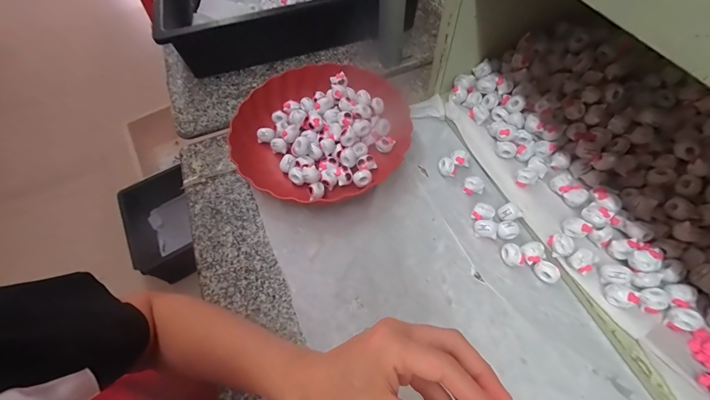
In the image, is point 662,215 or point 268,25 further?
point 268,25

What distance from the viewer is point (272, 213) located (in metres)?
0.411

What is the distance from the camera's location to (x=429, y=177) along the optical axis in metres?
0.424

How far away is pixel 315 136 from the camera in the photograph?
0.446 metres

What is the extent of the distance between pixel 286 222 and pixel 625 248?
39.1 centimetres

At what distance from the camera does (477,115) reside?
435 mm

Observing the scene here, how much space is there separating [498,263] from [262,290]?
28.4 centimetres

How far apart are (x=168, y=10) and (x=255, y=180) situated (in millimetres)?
446

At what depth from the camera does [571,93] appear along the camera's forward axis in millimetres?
400

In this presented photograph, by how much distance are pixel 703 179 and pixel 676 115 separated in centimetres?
8.4

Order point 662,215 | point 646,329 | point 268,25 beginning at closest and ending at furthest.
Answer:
point 646,329, point 662,215, point 268,25

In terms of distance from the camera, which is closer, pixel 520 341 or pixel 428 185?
pixel 520 341

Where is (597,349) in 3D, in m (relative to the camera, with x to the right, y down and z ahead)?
(0.248, 0.152, 0.310)

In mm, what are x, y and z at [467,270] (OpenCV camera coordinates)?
(133, 83, 357)

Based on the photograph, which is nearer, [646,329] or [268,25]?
[646,329]

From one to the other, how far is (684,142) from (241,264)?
543mm

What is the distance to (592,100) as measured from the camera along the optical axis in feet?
1.253

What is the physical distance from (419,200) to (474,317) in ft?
0.507

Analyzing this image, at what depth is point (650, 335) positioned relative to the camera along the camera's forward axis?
0.302 m

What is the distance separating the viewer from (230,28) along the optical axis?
477mm

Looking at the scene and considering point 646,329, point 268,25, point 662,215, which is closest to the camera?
point 646,329

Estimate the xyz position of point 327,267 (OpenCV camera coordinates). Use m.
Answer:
(-0.033, 0.082, 0.368)

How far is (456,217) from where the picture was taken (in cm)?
39.2
